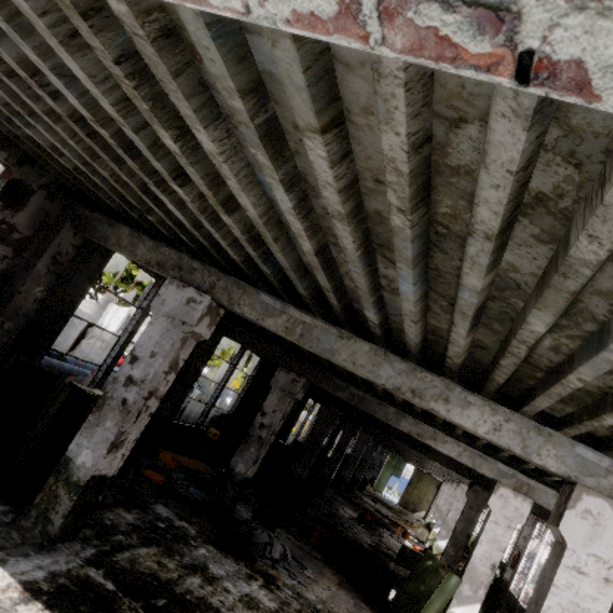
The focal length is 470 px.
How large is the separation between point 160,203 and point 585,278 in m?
5.16

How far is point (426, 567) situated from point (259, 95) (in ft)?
35.3

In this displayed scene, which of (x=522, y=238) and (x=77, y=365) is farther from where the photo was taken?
(x=77, y=365)

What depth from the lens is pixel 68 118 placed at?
15.6ft

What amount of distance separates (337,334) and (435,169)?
3.82m

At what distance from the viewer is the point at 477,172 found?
2.49 meters

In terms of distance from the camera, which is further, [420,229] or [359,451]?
[359,451]

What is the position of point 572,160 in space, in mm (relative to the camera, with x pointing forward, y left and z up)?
(2086, -1178, 643)

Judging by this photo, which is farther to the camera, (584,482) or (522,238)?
(584,482)

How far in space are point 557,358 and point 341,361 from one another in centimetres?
276

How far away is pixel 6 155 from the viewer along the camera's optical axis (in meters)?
7.10

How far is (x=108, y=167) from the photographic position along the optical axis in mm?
5966

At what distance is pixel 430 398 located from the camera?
583 cm

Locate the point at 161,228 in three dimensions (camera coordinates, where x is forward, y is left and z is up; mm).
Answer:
(7269, 2189, 1177)

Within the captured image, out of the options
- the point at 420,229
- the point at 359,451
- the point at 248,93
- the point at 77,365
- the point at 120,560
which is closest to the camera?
the point at 248,93

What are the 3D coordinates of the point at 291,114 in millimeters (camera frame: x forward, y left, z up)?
(2933, 86, 1170)

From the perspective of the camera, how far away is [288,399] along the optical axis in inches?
486

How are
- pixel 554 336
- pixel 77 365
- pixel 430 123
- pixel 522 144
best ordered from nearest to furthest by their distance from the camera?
pixel 522 144
pixel 430 123
pixel 554 336
pixel 77 365

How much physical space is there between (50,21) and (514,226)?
327 cm

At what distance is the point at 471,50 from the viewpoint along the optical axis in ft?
3.04

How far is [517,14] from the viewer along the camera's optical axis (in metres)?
0.81

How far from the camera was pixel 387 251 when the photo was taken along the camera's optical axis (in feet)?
13.3

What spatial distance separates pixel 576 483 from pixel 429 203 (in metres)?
4.03
